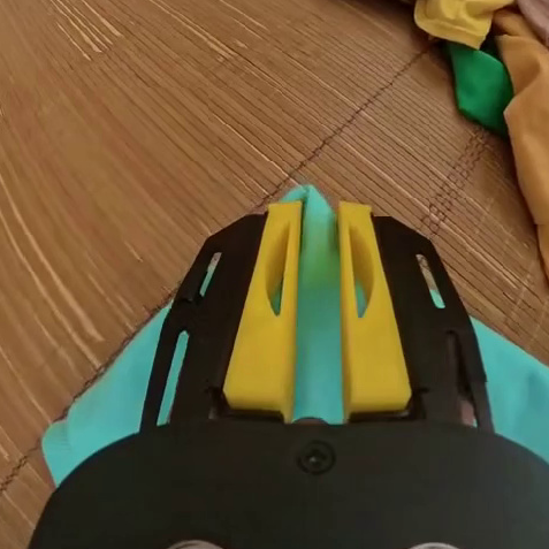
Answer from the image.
Input: Find the distance between the spot at 138,199 and the camera. Measure in cm. Digits only.
Output: 19.7
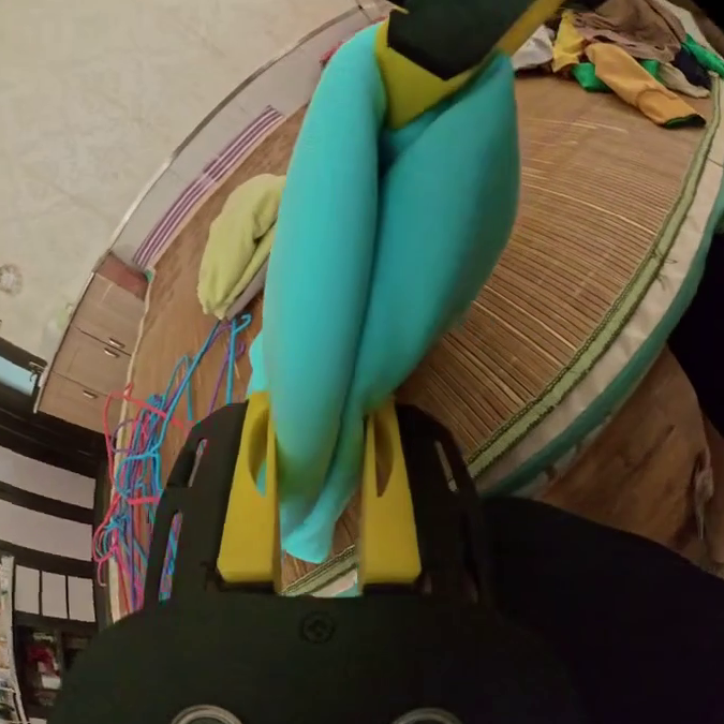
Input: Find the distance between the spot at 221,561 and the camera. Measure in cm. Digits only.
Output: 5.5
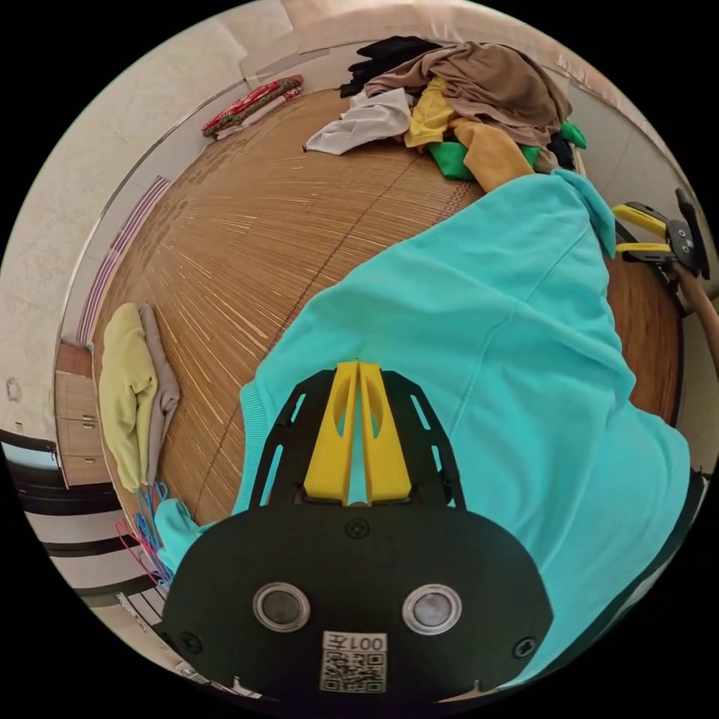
Input: Find the distance between the spot at 269,296 and the camera. Measure in cm. Digits only.
Output: 23.7
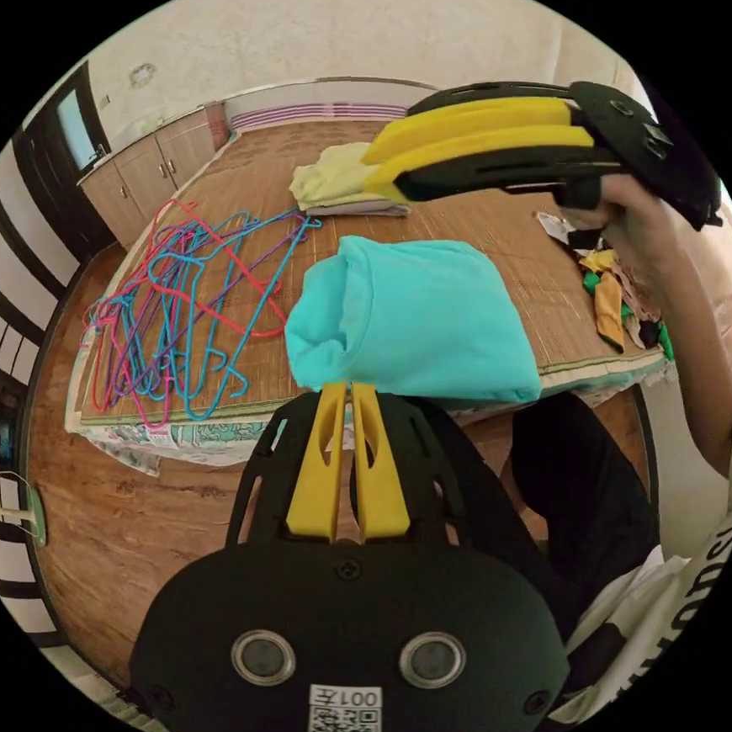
Input: Find the distance between the spot at 262,297 and the camera. Measure in cm. Digits only.
Output: 33.3
